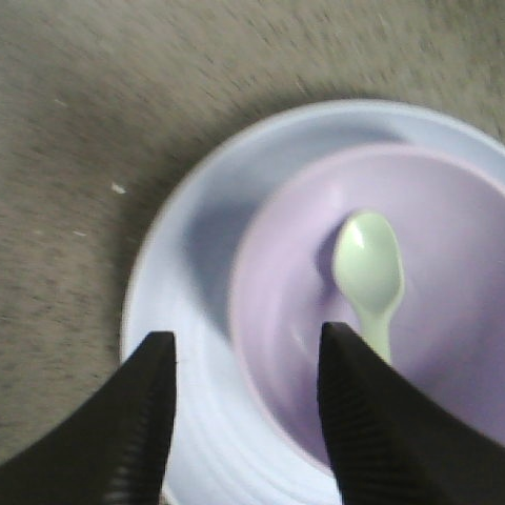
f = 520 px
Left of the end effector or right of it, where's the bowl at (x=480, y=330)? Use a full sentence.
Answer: Relative to the gripper, the bowl at (x=480, y=330) is on the right.
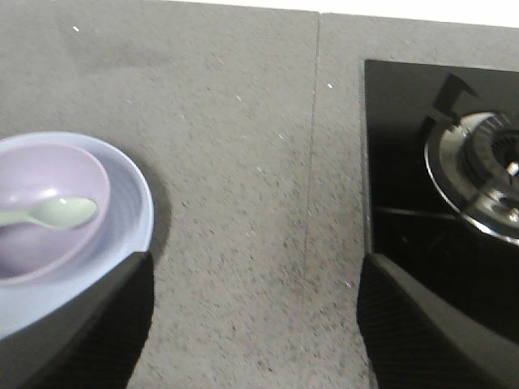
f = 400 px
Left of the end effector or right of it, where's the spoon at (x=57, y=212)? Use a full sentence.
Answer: Relative to the gripper, the spoon at (x=57, y=212) is on the left.
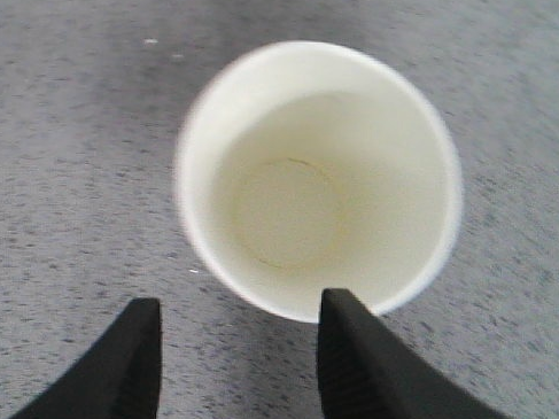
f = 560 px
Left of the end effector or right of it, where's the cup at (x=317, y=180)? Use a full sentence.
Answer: Relative to the gripper, the cup at (x=317, y=180) is on the right.
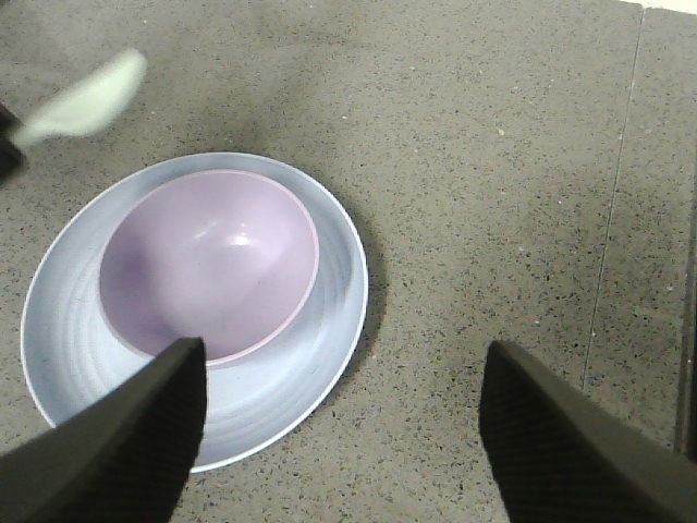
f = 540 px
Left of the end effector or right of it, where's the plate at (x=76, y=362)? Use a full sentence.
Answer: Relative to the gripper, the plate at (x=76, y=362) is on the left.
